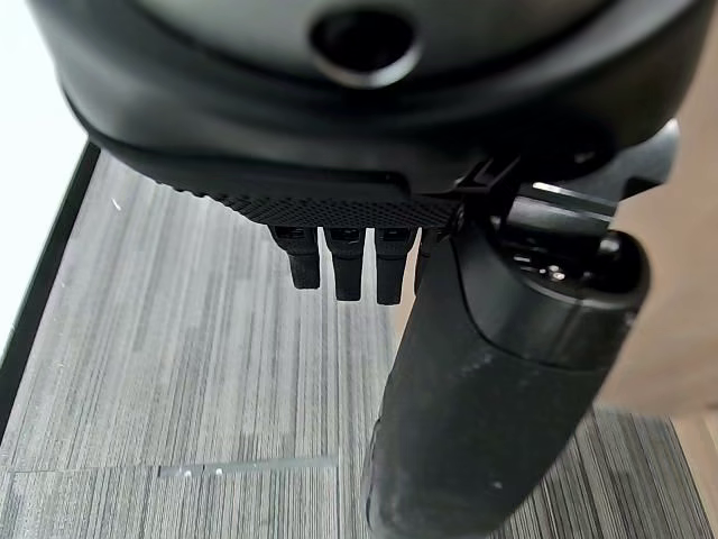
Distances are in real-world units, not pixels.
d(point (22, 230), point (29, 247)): 3.7 cm
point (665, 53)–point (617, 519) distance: 60.4 cm
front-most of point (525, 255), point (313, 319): Point (525, 255)
